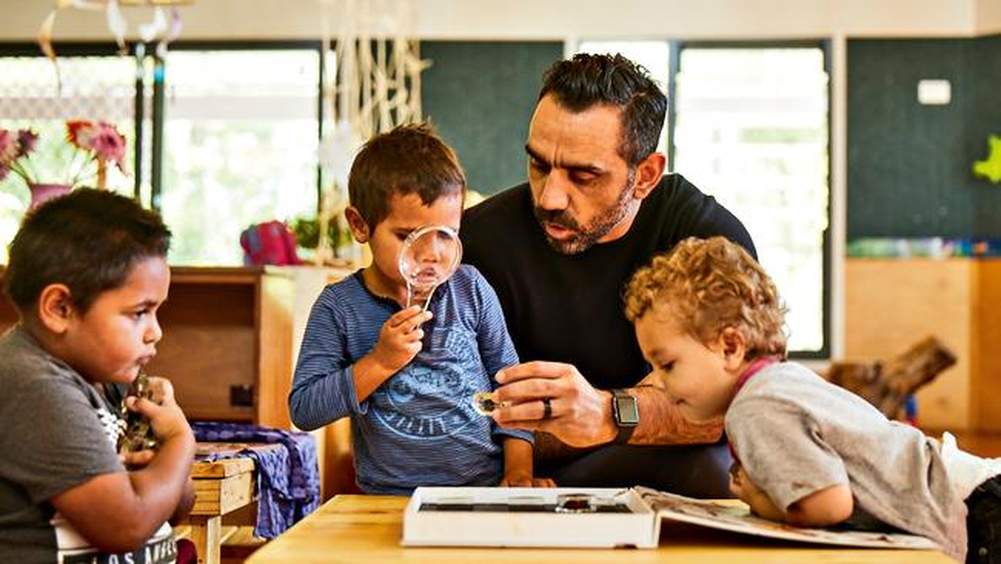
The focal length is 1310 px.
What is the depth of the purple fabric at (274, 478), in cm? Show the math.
Edge pixels: (197, 458), (318, 458)
True size ≈ 25.5 cm
Apparent size = 318 - 197 = 121 px
Depth = focal length * true size / apparent size = 1310 * 25.5 / 121 = 276.1 cm
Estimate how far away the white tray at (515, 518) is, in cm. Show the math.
Edge pixels: (403, 516), (660, 519)
True size ≈ 27.7 cm
Apparent size = sqrt((660 - 403)^2 + (519 - 516)^2) = 257 px
Depth = focal length * true size / apparent size = 1310 * 27.7 / 257 = 141.2 cm
